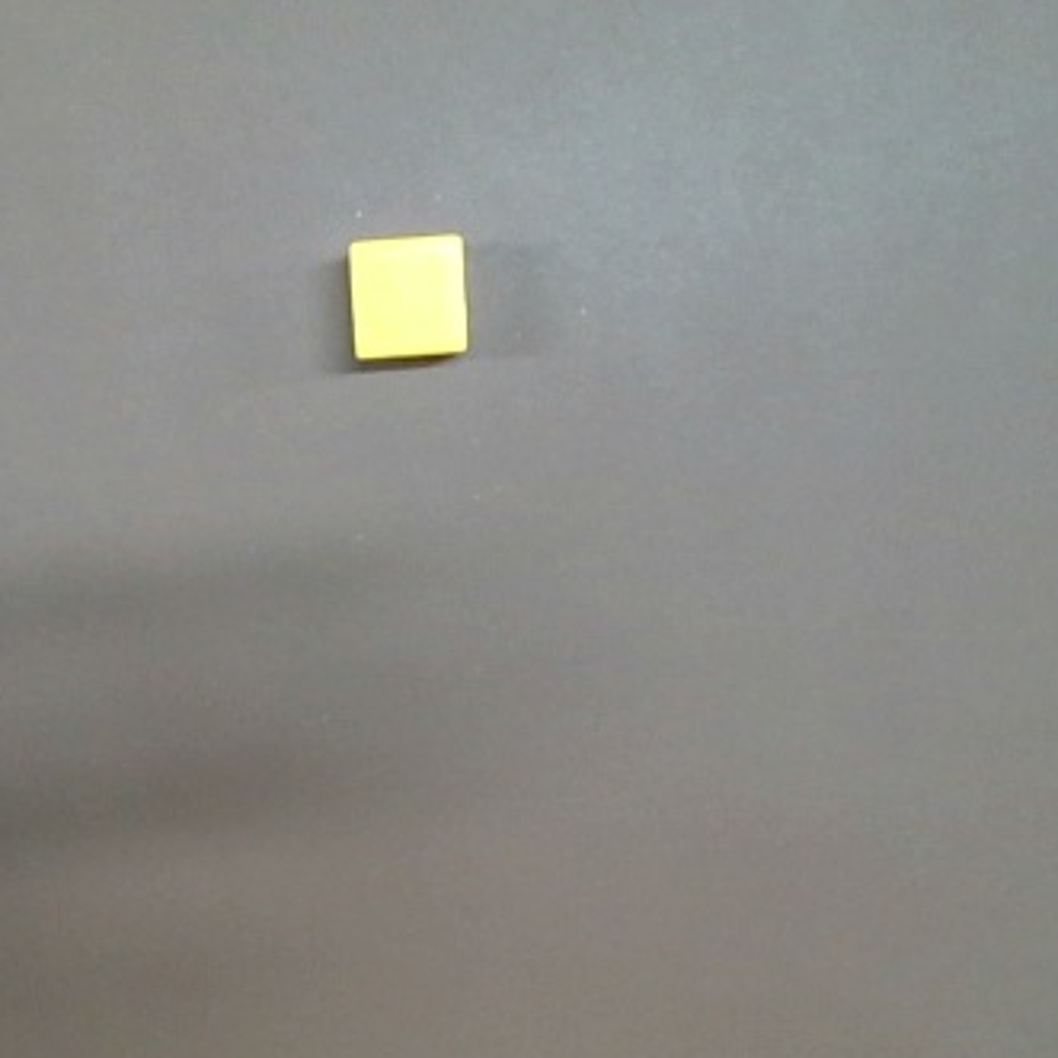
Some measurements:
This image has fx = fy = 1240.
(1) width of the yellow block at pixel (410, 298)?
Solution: About 0.053 m.
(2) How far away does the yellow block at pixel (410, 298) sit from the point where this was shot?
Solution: Estimated at 0.553 m.
